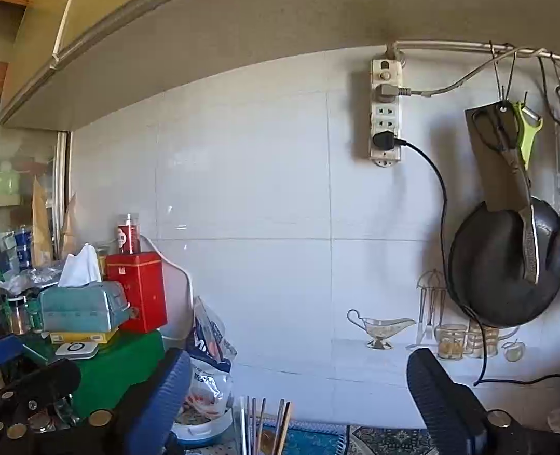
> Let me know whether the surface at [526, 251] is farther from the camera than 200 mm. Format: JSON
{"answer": true}
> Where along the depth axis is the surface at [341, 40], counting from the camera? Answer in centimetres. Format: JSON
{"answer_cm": 52}
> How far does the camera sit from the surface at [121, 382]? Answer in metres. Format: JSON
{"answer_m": 0.57}
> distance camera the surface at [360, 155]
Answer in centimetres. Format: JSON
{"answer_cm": 57}
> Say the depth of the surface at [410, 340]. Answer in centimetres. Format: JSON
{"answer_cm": 54}
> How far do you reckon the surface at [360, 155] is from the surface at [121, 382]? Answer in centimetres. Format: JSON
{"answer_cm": 67}
